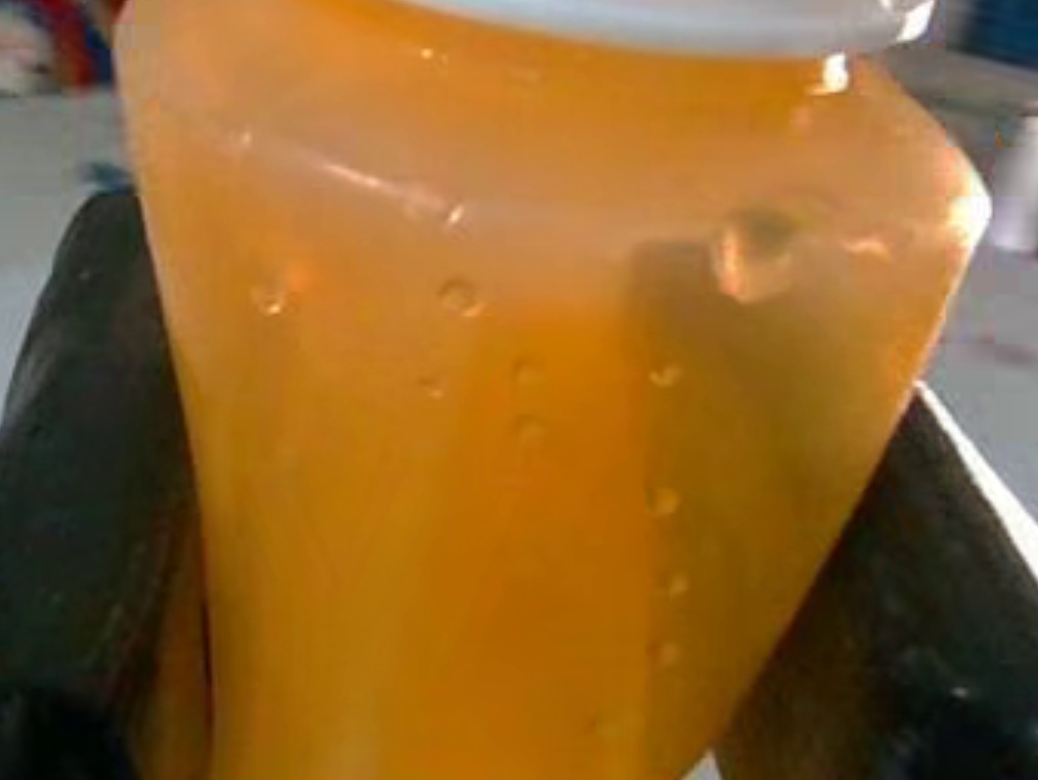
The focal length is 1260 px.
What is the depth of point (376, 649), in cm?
6.4
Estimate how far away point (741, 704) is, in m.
0.073
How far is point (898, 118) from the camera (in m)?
0.063
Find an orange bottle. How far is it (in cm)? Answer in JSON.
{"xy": [495, 459], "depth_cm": 5.7}
